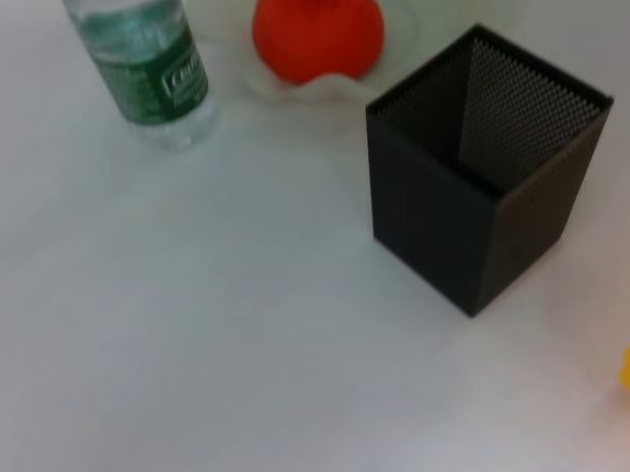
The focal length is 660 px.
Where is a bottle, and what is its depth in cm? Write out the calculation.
Pixel: (139, 56)
Opposite edges: (89, 57), (186, 22)
Apparent size = √((186 - 89)² + (57 - 22)²) = 103 px
Physical size ≈ 5.7 cm
Distance = focal length × physical size / apparent size = 660 × 5.7 / 103 = 36.5 cm
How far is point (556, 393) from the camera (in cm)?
31.3
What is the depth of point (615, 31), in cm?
43.5
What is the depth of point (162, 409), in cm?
33.3
